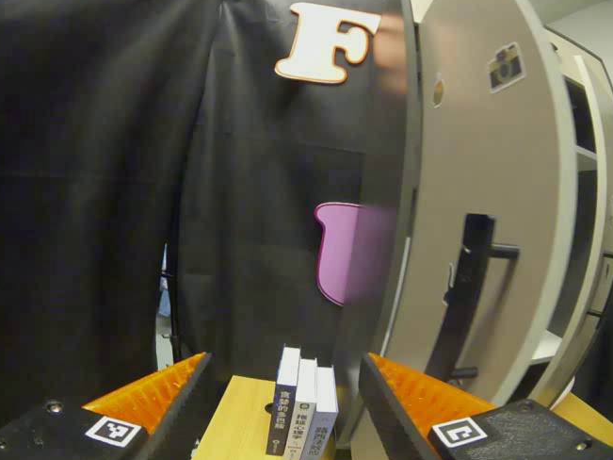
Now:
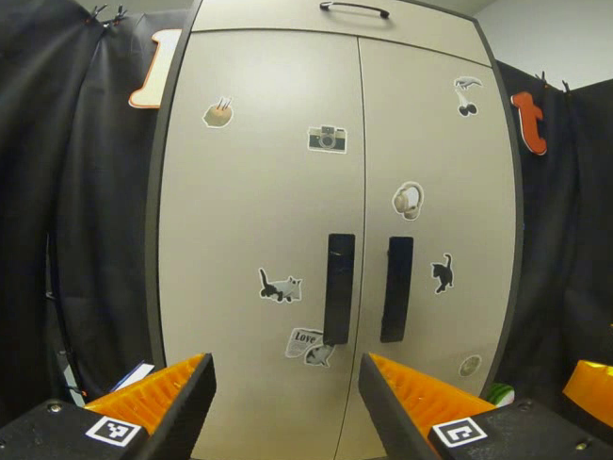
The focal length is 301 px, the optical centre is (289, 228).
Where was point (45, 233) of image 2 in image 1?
[171, 202]
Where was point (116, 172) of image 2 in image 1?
[255, 142]
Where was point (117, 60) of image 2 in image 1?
[248, 26]
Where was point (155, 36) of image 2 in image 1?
[294, 7]
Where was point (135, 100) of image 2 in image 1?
[282, 69]
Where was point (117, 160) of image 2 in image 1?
[256, 130]
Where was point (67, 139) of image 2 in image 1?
[199, 101]
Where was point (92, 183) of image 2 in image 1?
[226, 151]
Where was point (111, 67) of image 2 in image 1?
[240, 31]
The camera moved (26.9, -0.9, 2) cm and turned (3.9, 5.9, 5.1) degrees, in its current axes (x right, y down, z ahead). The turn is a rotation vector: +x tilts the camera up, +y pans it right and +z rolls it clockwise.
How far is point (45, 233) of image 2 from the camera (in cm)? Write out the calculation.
Match in image 1: (171, 202)
Lens distortion: too large to triangulate
Depth ≈ 53.4 cm
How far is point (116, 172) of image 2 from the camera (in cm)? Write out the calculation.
Match in image 1: (255, 142)
Lens distortion: too large to triangulate
Depth ≈ 65.7 cm
